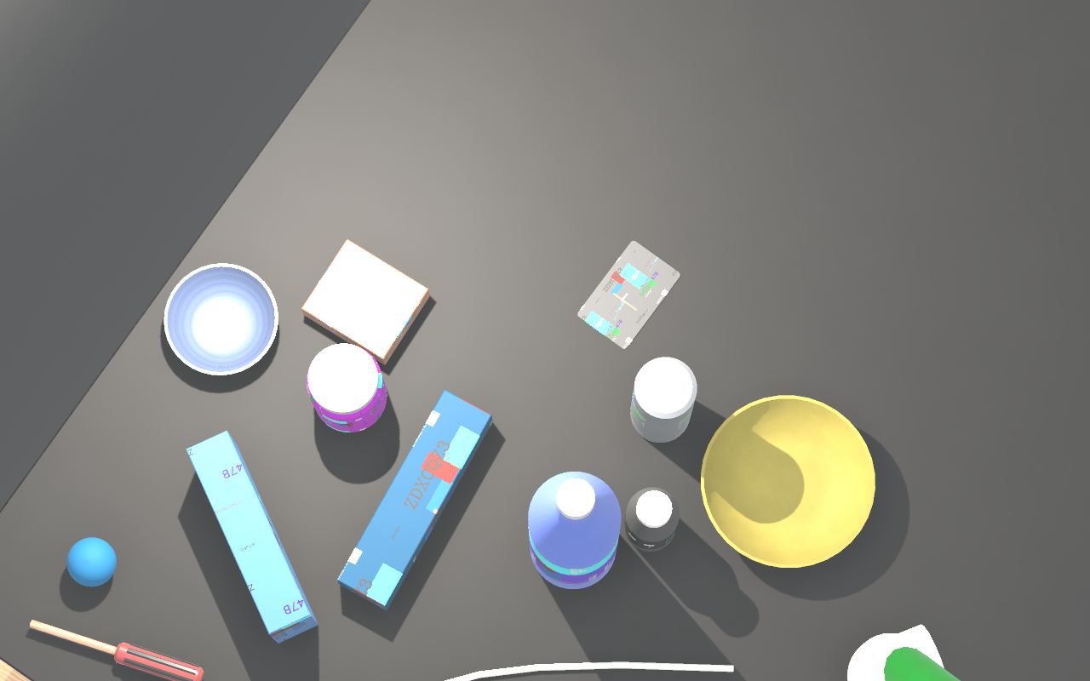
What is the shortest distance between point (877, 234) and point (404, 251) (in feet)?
1.394

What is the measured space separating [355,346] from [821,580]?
45.7 centimetres

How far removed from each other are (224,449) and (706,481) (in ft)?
1.372

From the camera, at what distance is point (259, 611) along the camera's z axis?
2433 mm

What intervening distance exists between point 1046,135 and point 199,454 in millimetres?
811

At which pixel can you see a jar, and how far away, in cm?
(347, 387), 245.8 cm

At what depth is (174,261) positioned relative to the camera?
3.186 metres

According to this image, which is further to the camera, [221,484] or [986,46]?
[986,46]

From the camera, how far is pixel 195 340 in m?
2.559

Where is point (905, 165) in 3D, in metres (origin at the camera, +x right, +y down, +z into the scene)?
(0.325, -0.158, 2.595)

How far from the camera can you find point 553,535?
2.313 meters

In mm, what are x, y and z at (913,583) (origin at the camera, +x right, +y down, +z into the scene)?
(322, 213, 2521)

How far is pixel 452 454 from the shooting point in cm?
250.6

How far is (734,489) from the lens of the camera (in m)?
2.531

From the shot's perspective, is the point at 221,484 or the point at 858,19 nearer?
the point at 221,484

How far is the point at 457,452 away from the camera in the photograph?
2507 millimetres

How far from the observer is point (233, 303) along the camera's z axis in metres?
2.568

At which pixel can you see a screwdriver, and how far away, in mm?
(134,656), 2491 mm
